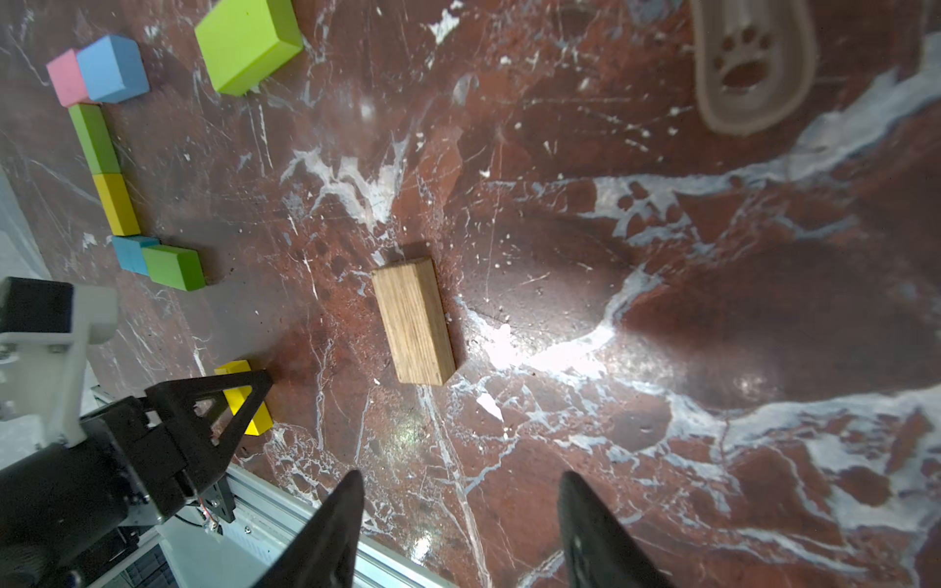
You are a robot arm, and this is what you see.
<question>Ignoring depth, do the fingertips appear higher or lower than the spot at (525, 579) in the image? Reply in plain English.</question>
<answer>The fingertips are higher in the image.</answer>
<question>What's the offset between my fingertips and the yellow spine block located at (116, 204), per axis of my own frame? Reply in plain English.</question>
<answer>308 millimeters to the left, 24 millimeters up and 231 millimeters forward to reach the yellow spine block located at (116, 204).</answer>
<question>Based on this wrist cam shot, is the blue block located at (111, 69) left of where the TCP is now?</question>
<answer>yes</answer>
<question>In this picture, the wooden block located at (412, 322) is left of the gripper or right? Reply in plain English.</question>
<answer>Left, I think.</answer>
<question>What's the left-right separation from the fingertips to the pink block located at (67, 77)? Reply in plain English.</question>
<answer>I'd say 310 millimeters to the left.</answer>
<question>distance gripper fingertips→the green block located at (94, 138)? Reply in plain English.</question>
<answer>The gap is 398 millimeters.</answer>
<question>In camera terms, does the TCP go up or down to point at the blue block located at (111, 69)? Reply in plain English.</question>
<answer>Should be up.</answer>
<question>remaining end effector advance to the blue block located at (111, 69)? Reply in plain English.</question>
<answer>Still 202 millimeters.</answer>
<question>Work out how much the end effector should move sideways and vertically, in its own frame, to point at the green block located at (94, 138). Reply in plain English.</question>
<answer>To center the green block located at (94, 138) on the tool axis, the gripper moves 310 millimeters to the left and 74 millimeters up.</answer>
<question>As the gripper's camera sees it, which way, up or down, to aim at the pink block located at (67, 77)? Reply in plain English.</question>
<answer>Up, as the camera sees it.</answer>
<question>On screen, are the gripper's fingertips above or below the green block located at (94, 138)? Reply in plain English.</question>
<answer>The gripper's fingertips appear below the green block located at (94, 138) in the photo.</answer>
